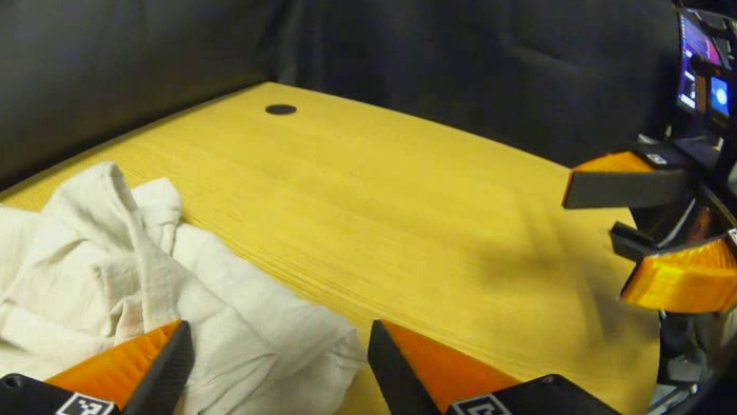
Question: Looking at this photo, what's the depth of the surface at (461, 391)? Tell me briefly.
Answer: Looks like 9.0 cm.

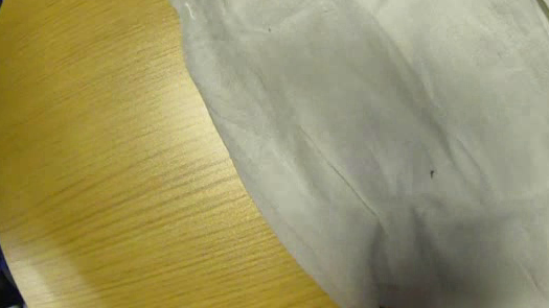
Question: Looking at this photo, what's the depth of the surface at (494, 194)? Tell me briefly.
Answer: Looks like 12.6 cm.

